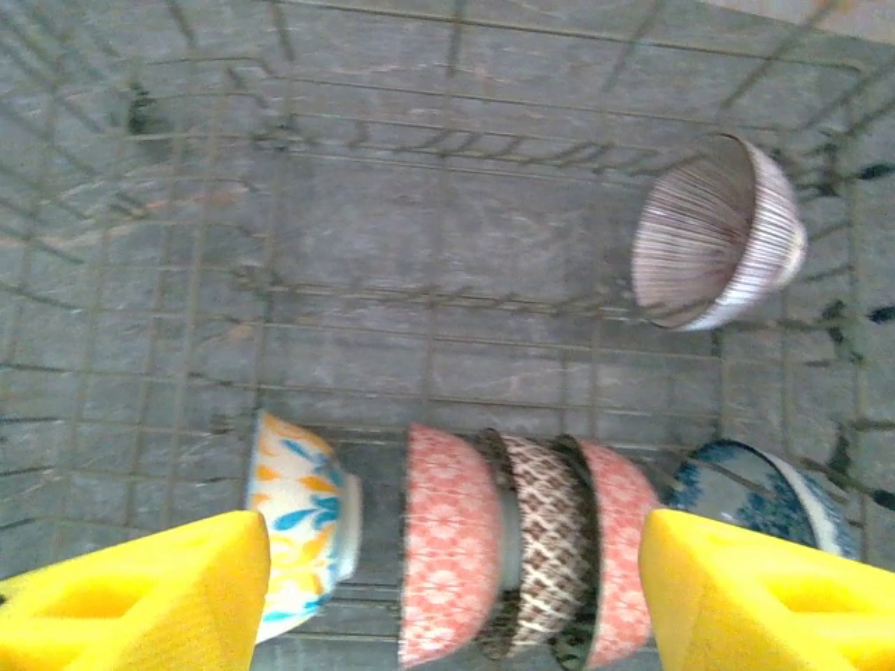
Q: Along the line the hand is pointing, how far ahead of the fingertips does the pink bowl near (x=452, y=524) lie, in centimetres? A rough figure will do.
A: 10
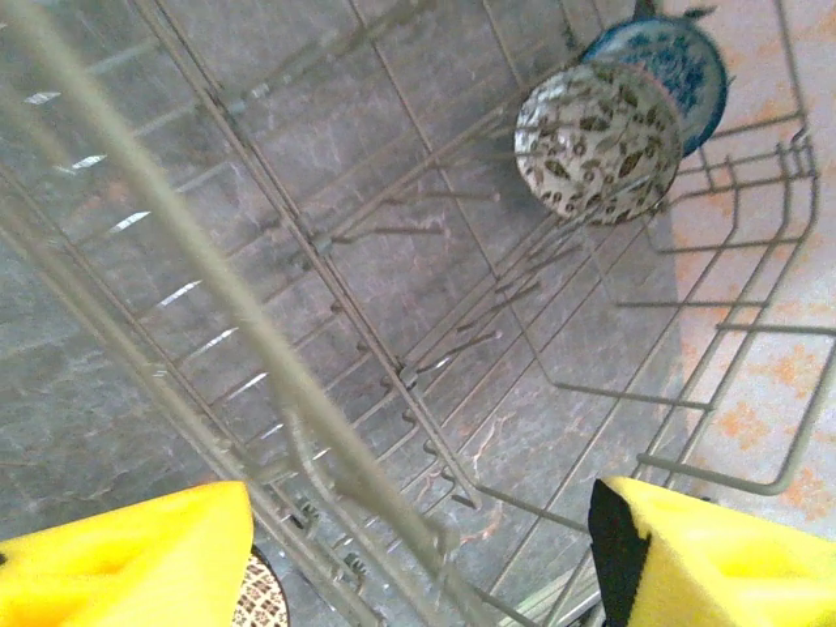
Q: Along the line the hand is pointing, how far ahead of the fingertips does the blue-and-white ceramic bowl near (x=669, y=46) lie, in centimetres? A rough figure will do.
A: 36
